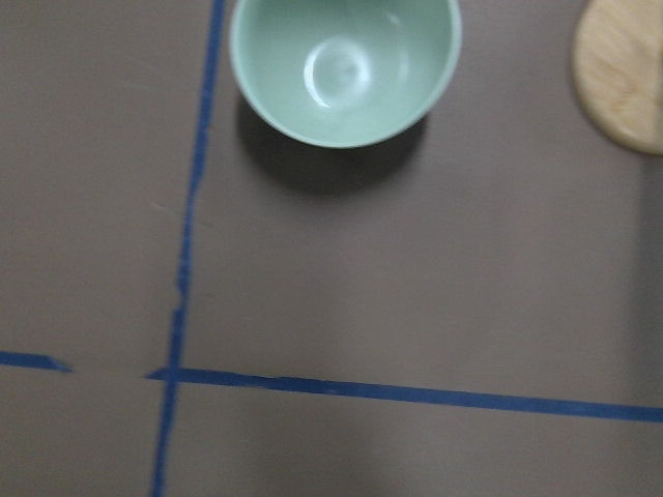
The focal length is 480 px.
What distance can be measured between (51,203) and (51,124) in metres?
0.06

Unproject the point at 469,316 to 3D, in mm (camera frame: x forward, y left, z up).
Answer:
(328, -94, -48)

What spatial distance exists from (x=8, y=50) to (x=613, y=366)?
0.48 m

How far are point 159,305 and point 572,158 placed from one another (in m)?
0.30

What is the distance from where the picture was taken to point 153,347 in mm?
336

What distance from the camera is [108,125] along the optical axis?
0.34 m

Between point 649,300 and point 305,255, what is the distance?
9.27 inches

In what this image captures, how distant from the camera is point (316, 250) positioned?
0.33 m

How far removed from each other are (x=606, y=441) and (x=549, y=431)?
3.8 cm

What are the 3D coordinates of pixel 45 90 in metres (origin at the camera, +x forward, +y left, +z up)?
(0.345, 0.208, 0.113)

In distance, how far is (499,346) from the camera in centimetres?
32.7

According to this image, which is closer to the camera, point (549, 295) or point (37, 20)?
point (549, 295)

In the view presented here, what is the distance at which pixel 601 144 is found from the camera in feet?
1.07

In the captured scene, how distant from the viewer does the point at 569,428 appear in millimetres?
323

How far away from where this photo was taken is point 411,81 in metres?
0.32

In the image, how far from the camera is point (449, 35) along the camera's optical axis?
29.9 cm

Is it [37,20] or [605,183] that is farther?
[37,20]

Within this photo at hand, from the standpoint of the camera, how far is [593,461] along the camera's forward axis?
1.055 ft

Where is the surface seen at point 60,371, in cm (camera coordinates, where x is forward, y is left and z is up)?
(33.8, 19.3, -8.8)

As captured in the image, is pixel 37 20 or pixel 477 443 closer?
pixel 477 443

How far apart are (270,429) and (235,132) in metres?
0.21
